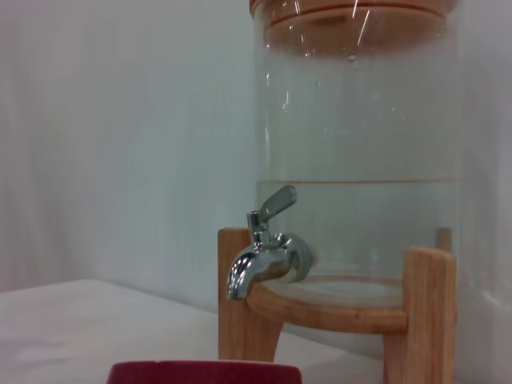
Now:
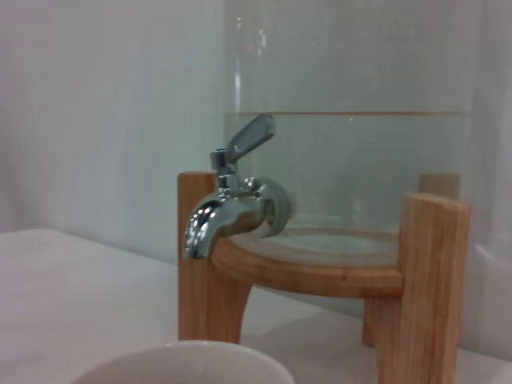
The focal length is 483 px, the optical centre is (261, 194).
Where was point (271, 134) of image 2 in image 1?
[294, 200]
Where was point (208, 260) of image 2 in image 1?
[244, 303]
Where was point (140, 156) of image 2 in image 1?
[180, 212]
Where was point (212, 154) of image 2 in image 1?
[248, 215]
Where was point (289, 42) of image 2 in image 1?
[308, 127]
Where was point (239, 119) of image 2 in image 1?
[269, 186]
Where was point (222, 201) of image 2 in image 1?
[257, 252]
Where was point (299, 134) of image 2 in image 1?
[318, 198]
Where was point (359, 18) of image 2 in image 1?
[363, 108]
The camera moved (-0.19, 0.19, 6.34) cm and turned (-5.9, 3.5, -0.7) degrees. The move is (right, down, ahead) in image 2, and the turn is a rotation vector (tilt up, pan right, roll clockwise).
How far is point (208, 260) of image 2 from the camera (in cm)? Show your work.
In image 1: (244, 303)
Lens distortion: small
Without the rotation = (244, 303) rotated by (5.9, -3.5, 0.7) degrees = (214, 252)
Disparity in y = 252 - 260 = -8 px, too small to triangulate
Depth by eye ~ 33.5 cm
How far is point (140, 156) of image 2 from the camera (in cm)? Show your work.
In image 1: (180, 212)
Lens distortion: small
Without the rotation = (180, 212) rotated by (5.9, -3.5, 0.7) degrees = (149, 161)
Disparity in x = 149 - 140 = 9 px, too small to triangulate
Depth by eye ~ 65.0 cm
